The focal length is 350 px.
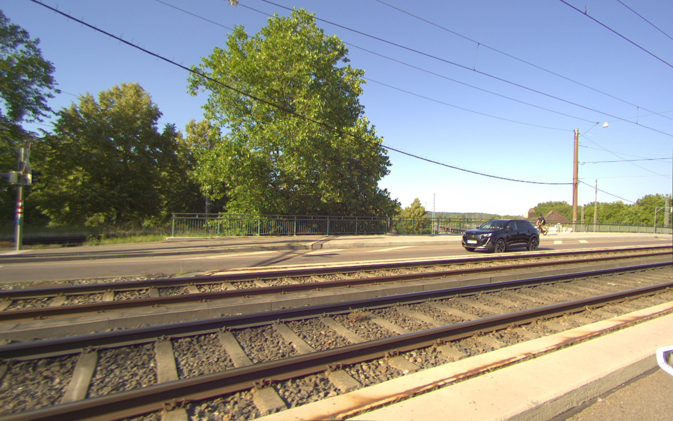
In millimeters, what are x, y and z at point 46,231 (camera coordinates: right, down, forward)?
(-18091, 1091, 21307)

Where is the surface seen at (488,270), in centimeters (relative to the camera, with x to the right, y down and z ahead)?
(348, 128, 803)

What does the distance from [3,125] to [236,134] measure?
16.9 m

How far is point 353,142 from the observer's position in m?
21.5

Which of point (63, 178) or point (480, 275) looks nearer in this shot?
point (480, 275)

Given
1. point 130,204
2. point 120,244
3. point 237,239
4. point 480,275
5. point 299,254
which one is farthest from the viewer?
point 130,204

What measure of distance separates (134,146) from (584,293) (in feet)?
99.0

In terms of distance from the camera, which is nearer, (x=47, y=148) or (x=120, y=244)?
(x=120, y=244)

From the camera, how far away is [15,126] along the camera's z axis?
23180 mm

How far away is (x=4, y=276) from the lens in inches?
299

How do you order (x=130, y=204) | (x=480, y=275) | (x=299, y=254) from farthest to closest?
(x=130, y=204)
(x=299, y=254)
(x=480, y=275)

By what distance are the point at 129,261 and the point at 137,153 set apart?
22.3m

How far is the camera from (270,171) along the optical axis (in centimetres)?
1975

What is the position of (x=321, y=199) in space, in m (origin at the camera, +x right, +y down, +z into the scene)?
(-1.09, -0.80, 20.87)

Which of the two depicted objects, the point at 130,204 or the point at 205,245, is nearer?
the point at 205,245

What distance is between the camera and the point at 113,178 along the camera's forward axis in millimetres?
29360

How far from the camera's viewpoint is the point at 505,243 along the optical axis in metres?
15.8

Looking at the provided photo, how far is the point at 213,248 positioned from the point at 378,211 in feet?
45.4

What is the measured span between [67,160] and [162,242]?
631 inches

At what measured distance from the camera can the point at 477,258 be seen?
11.1 m

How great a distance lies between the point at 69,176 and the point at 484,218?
36123 millimetres

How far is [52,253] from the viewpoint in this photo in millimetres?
11106

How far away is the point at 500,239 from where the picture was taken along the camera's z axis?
52.1 ft
